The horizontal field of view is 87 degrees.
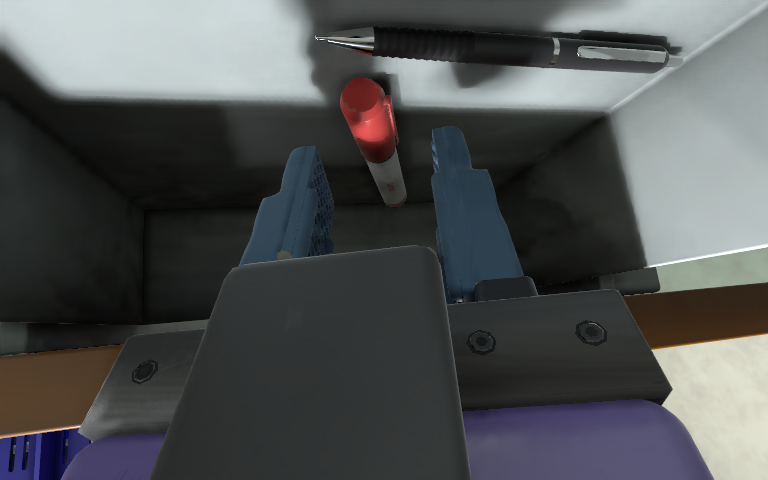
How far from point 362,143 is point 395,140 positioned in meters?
0.02

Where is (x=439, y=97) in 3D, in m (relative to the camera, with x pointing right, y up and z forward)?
(0.024, 0.063, 0.179)

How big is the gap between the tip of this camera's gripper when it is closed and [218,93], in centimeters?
7.1

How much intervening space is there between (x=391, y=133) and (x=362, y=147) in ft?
0.05

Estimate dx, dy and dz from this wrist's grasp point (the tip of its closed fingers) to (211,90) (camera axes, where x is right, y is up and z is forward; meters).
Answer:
(-0.065, 0.031, 0.002)

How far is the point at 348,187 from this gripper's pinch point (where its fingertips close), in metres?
0.13

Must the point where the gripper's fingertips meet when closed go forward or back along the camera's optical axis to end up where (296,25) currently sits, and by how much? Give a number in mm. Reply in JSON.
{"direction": "back", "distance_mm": 28}

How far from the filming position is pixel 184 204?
0.29 meters

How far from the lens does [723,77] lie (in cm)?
15.4

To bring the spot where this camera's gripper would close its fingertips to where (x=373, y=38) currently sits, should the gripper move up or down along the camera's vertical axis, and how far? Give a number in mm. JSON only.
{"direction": "up", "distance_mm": 36}

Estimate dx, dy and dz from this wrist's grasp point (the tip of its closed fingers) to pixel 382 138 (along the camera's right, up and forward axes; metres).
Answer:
(0.001, 0.016, 0.019)

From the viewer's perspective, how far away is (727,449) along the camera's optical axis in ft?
8.37

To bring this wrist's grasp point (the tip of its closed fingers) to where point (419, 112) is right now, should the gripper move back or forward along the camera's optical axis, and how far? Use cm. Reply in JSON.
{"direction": "forward", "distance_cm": 3.4}

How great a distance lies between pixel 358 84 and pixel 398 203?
128mm

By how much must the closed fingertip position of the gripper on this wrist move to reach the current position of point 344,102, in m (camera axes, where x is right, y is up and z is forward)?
(-0.013, 0.025, -0.002)

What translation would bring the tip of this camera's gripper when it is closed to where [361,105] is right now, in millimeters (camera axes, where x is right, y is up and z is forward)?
(-7, 23, -3)

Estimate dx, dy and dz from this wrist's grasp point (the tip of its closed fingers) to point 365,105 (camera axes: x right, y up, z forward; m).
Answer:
(-0.005, 0.023, -0.003)

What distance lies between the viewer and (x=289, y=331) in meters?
0.05

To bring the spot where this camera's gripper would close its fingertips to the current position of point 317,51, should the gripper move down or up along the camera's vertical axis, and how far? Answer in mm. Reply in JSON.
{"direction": "up", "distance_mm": 38}

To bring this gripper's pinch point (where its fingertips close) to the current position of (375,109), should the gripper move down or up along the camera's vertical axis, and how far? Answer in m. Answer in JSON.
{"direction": "up", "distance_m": 0.022}
